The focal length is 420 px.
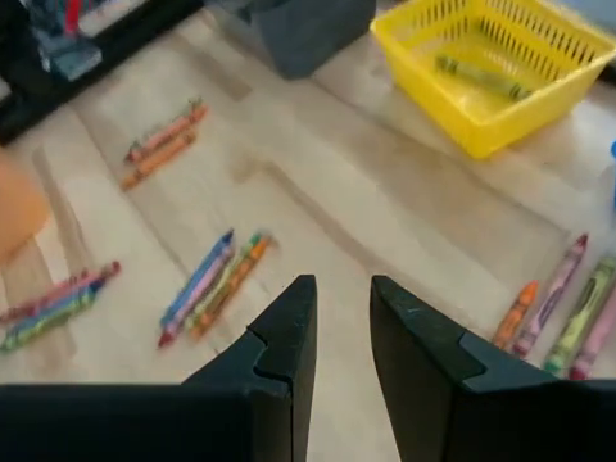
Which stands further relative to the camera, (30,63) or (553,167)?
(30,63)

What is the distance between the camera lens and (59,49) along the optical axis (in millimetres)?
553

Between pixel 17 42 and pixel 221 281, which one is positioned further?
pixel 17 42

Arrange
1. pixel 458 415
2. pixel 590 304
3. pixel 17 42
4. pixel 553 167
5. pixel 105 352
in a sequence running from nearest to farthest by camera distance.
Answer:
pixel 458 415
pixel 590 304
pixel 553 167
pixel 105 352
pixel 17 42

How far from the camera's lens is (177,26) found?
561 mm

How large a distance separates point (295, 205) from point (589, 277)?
8.30 inches

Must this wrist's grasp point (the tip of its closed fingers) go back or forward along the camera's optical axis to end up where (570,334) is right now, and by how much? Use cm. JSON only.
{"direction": "forward", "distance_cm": 12.5}

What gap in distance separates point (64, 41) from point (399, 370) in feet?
2.144

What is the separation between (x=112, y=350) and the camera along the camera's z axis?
321mm

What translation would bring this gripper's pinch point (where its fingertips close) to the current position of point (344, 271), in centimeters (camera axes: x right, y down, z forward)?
(1.4, 1.1, 19.3)

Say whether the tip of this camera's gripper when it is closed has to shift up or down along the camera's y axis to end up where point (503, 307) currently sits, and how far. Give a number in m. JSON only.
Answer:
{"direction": "down", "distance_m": 0.029}

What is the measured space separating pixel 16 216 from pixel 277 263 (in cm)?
27.0

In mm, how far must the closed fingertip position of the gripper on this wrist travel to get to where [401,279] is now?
185

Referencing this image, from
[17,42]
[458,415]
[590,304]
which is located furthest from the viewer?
[17,42]

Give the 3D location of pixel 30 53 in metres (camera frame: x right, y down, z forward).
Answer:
(-0.325, -0.208, 0.490)

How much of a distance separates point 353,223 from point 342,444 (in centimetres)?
15.2

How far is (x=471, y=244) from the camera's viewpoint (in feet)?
0.934

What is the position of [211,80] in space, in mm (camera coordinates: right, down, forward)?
(-109, -170, 472)

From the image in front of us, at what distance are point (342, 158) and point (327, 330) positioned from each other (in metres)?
0.150

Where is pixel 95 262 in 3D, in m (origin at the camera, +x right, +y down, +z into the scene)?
(-0.190, 0.028, 0.375)

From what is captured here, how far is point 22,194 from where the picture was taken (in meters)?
0.397

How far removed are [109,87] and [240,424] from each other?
0.583 m

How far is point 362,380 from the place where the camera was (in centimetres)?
26.0

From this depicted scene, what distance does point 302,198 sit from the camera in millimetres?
347

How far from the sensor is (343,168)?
0.351 meters

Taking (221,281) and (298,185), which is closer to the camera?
(221,281)

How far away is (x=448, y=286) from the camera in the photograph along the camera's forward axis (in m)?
0.274
